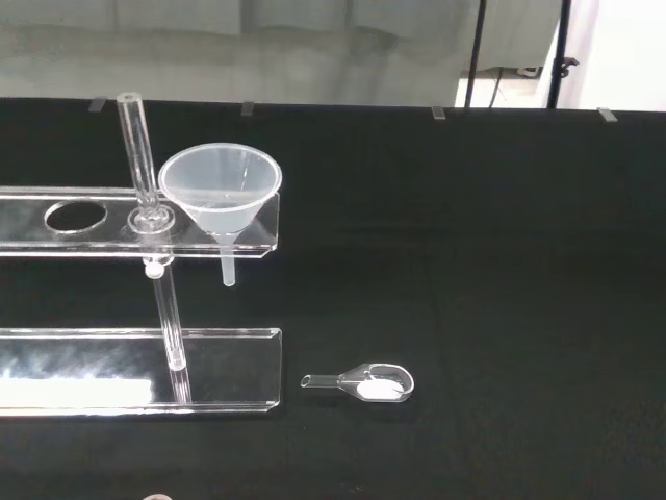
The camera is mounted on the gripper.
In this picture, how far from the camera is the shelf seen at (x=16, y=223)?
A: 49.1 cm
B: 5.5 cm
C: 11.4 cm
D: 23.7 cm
A: 49.1 cm
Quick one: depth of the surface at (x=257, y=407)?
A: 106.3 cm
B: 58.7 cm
B: 58.7 cm
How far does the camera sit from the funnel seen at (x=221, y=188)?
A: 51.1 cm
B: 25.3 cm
A: 51.1 cm
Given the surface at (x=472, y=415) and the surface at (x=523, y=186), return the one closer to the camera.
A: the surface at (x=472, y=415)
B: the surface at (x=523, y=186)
A: the surface at (x=472, y=415)
